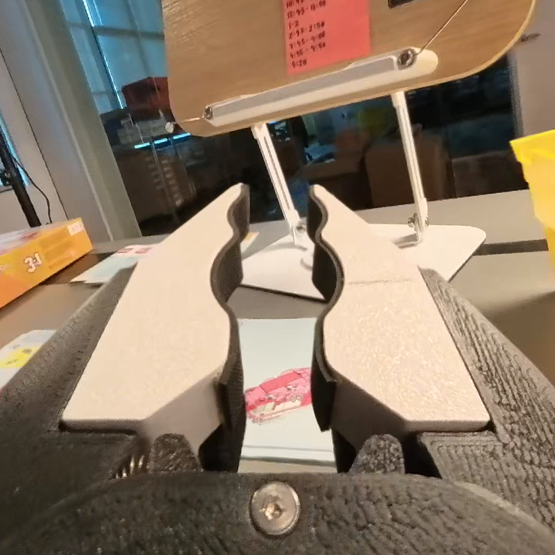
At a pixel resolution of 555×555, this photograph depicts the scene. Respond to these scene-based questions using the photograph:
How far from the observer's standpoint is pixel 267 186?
4328 mm

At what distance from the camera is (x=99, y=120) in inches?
135.66

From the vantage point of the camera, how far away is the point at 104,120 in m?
3.630

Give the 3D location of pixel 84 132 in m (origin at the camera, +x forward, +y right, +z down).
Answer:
(3.449, -1.703, -1.299)

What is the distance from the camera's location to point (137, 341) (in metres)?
0.079

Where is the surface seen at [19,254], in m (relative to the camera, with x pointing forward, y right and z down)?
(0.553, -0.349, -0.037)

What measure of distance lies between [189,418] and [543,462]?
54 millimetres

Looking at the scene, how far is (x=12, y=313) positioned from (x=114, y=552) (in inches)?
21.32

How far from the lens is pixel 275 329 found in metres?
0.313

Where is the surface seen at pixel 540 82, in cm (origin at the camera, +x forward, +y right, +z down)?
(315.4, 216.5, -162.3)

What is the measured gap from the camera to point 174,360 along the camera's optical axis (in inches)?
2.99

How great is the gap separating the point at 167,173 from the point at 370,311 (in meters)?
4.240

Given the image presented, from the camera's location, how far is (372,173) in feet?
9.112

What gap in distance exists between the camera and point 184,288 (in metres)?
0.091

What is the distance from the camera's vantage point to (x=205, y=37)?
0.382 meters
